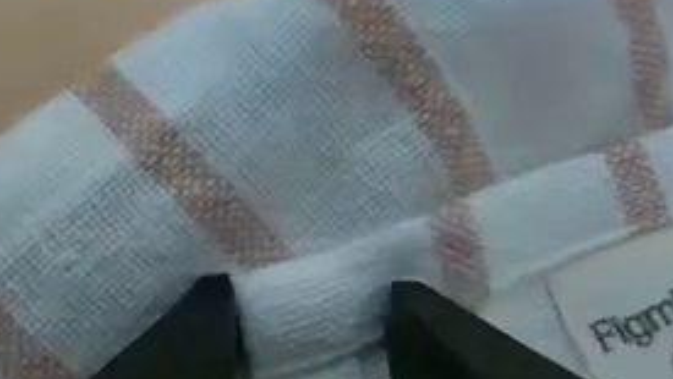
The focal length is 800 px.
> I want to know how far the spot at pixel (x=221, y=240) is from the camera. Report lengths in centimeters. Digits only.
9.7
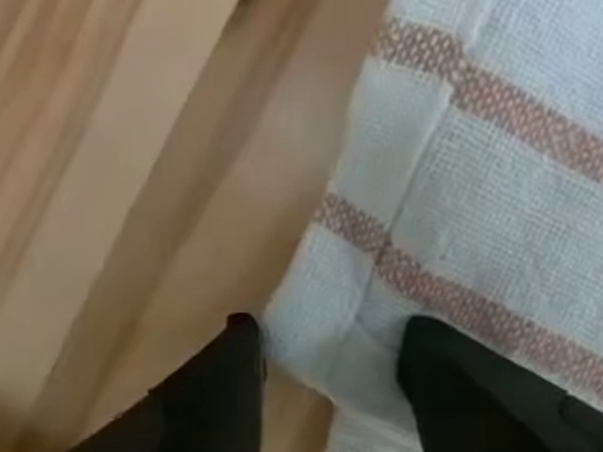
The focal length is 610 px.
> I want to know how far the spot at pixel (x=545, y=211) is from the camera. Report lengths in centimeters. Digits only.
10.2
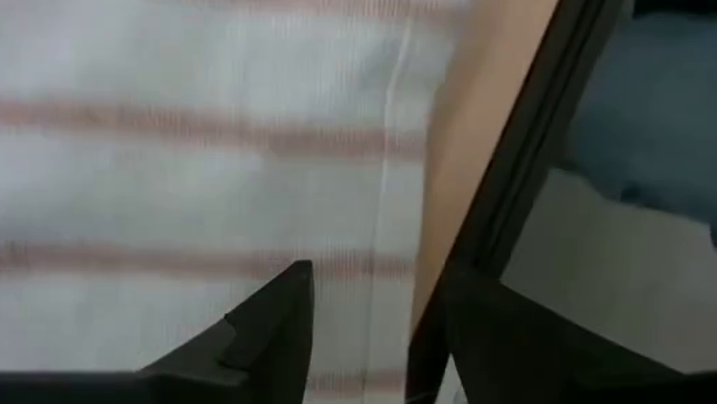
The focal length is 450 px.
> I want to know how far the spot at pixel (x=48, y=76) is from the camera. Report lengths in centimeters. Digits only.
9.4
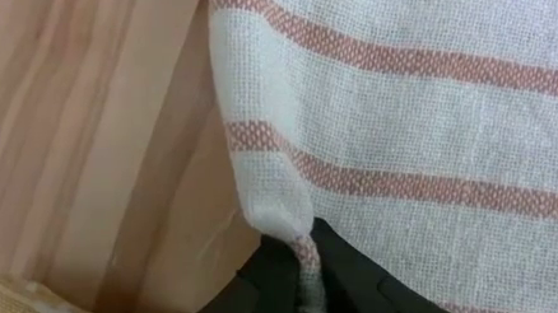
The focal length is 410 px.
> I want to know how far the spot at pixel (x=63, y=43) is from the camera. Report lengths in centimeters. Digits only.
11.0
